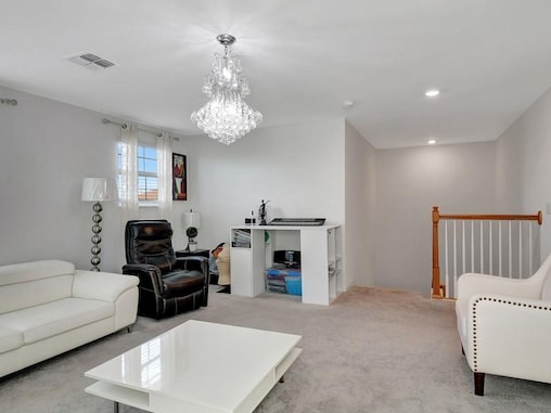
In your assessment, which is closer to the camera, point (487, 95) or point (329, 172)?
point (487, 95)

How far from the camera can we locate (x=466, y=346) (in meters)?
2.15

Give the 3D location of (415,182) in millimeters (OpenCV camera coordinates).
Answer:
(2837, -483, 6738)

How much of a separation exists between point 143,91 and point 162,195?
6.20ft

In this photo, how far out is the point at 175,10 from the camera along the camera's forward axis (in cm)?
201

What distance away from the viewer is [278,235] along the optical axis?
16.7 feet

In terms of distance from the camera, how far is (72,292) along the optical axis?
3234mm

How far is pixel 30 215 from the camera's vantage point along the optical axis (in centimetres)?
351

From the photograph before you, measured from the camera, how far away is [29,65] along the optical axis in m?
2.83

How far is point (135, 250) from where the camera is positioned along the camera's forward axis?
386cm

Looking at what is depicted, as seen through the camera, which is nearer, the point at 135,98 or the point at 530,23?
the point at 530,23

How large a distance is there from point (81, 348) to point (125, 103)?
261 centimetres

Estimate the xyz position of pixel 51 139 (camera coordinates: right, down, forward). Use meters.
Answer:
(-2.48, -0.75, 3.72)

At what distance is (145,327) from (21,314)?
3.45 feet

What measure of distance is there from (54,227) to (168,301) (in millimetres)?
1544

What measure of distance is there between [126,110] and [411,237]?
5.60 meters

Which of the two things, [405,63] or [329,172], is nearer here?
[405,63]

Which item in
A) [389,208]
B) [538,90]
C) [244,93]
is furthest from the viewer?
[389,208]

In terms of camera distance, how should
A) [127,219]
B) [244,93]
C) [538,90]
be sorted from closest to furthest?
[244,93], [538,90], [127,219]

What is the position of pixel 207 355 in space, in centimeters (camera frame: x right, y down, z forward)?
(-41, 90, 205)

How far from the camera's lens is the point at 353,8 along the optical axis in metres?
1.98

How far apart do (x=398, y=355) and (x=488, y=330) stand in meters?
0.85

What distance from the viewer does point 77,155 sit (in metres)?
3.98
